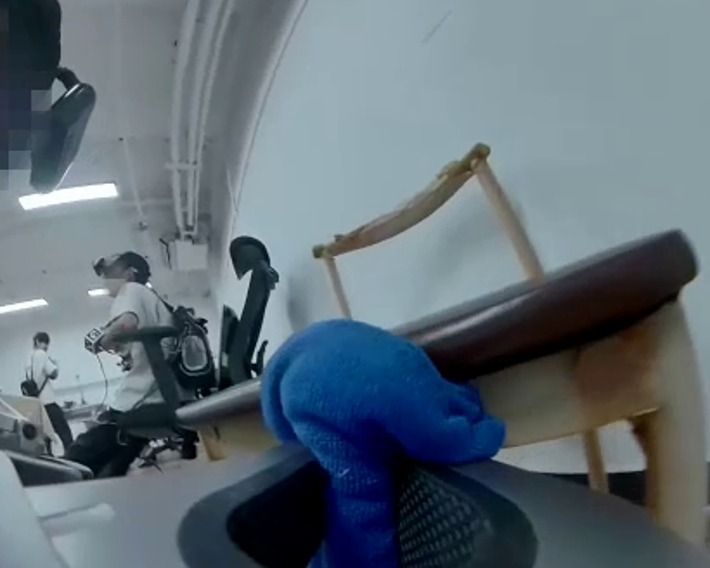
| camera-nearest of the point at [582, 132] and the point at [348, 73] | point at [582, 132] |
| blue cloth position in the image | [366, 416] |
